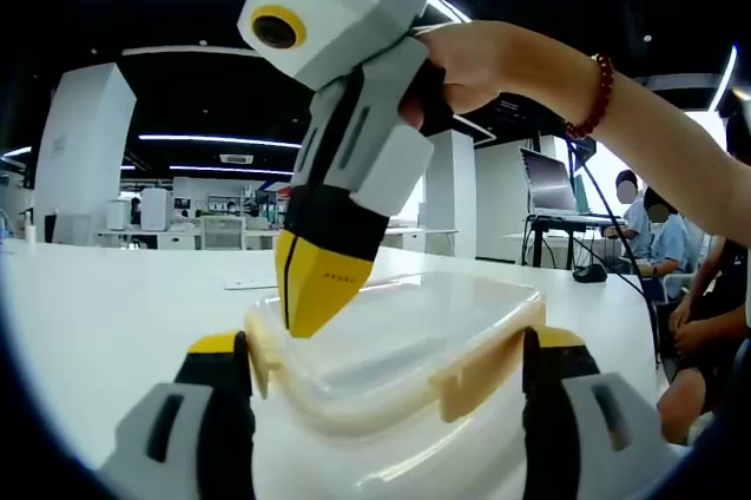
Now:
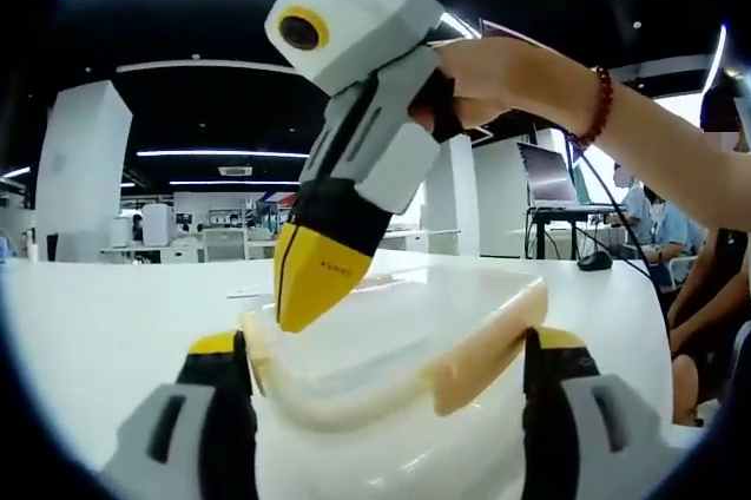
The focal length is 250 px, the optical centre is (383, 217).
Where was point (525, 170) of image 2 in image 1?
[527, 177]
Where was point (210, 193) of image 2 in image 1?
[209, 180]
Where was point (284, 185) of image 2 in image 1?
[283, 175]
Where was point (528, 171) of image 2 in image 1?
[530, 178]
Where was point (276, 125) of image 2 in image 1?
[279, 115]
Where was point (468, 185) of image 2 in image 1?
[468, 186]
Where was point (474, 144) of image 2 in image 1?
[476, 145]
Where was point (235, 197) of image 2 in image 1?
[234, 184]
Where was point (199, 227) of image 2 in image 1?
[198, 213]
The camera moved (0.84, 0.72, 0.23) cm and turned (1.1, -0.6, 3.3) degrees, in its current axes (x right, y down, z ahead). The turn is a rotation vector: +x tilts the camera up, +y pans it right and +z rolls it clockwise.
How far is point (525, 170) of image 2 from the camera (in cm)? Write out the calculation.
In image 1: (527, 177)
Lens distortion: too large to triangulate
Depth by eye ≈ 69.2 cm
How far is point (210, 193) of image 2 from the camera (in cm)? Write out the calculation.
In image 1: (209, 180)
Lens distortion: too large to triangulate
Depth by eye ≈ 471.3 cm
